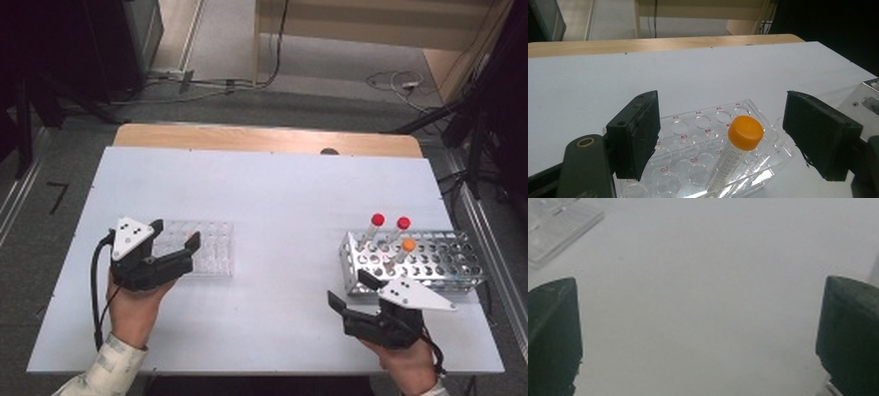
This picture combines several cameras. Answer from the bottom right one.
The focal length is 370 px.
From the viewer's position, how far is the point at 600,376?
214mm

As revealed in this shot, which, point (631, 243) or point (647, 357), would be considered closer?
point (647, 357)

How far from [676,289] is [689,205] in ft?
0.346

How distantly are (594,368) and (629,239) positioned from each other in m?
0.124

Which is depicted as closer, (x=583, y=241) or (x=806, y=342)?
(x=806, y=342)

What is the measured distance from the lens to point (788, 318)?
0.797 ft

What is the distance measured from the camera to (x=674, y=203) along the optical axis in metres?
0.338

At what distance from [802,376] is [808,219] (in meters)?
0.154

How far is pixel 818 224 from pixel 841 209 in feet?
0.105

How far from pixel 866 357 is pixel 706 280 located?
189 millimetres

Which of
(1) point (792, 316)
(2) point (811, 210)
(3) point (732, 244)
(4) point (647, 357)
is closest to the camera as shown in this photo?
(4) point (647, 357)

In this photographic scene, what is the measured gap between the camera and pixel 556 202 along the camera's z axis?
29.4 cm

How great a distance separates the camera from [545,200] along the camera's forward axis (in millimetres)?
293

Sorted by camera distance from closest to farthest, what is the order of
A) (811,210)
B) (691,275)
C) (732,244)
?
(691,275)
(732,244)
(811,210)

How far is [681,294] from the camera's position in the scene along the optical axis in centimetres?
26.0

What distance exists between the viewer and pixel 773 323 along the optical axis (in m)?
0.241

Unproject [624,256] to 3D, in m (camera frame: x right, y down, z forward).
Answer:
(-0.062, -0.031, 0.289)

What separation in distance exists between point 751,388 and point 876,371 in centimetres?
13.3

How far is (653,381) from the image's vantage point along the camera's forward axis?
8.33 inches

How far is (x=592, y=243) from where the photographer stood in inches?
11.85

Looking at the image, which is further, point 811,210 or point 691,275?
point 811,210

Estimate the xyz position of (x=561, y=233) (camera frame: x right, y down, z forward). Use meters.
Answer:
(-0.119, -0.054, 0.303)

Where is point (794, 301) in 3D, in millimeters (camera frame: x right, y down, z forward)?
(60, 3, 254)
